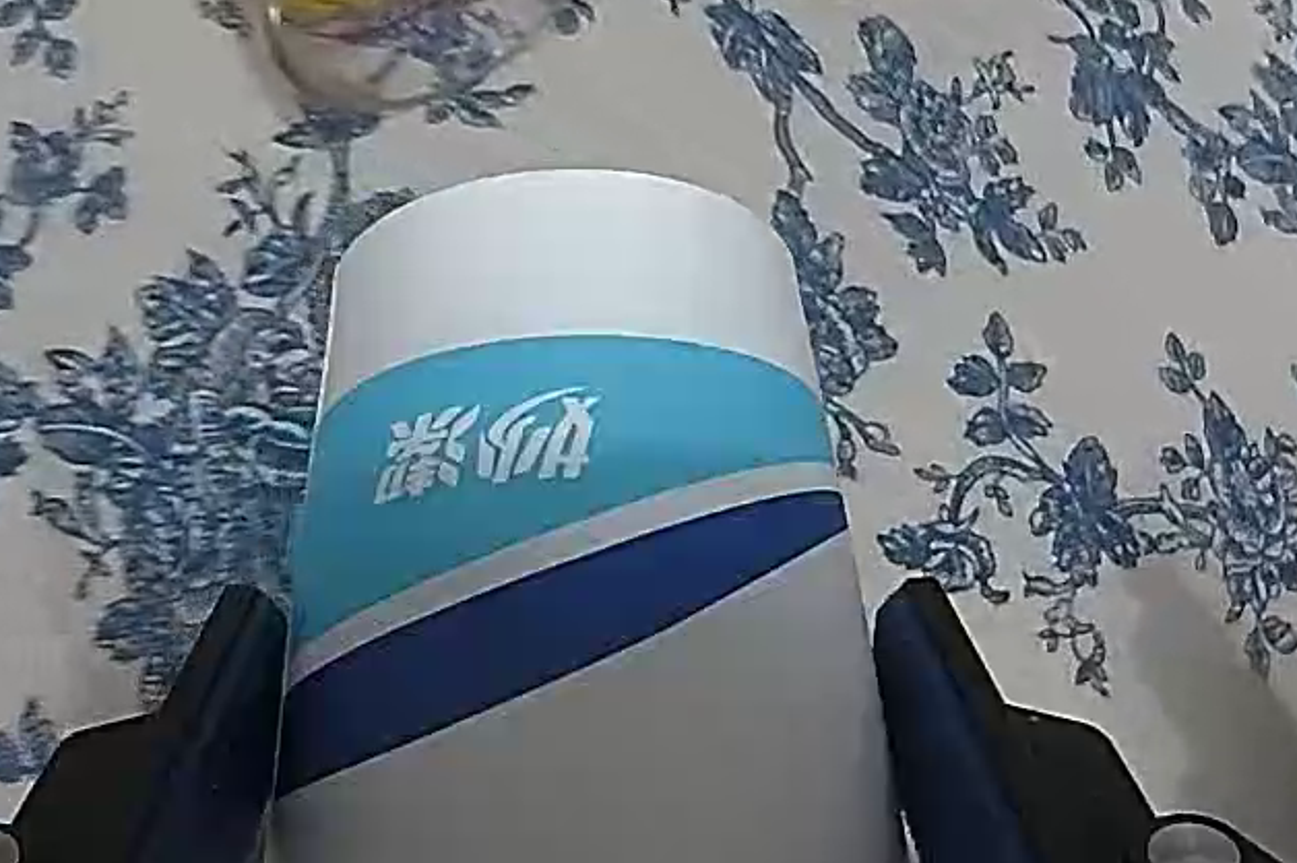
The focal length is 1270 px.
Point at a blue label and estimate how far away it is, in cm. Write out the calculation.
Position in the image: (457, 455)
Edges: (299, 521), (762, 360)
Apparent span = √((762 - 299)² + (521 - 360)²) = 490 px
Real span ≈ 4.4 cm
Distance from the camera = focal length × real span / apparent span = 1270 × 4.4 / 490 = 11.4 cm
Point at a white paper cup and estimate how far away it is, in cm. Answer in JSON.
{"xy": [583, 828], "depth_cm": 8.8}
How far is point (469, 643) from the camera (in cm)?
9.6
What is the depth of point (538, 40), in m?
0.234
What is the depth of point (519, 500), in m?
0.102
